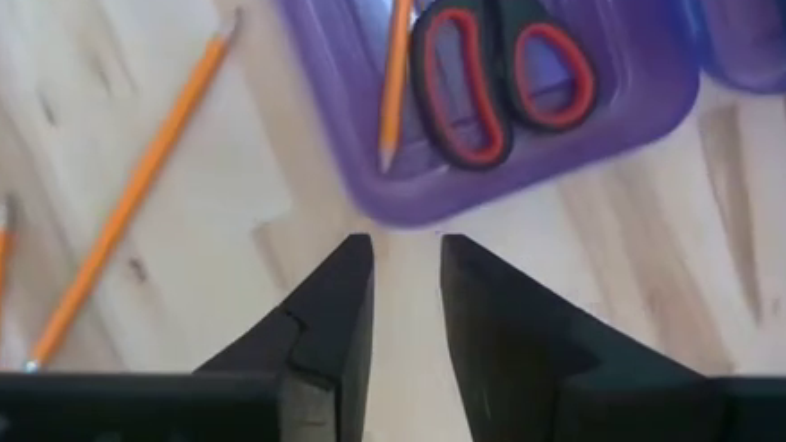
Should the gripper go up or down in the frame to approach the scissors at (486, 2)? up
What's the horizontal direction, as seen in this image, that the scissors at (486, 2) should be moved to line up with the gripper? left
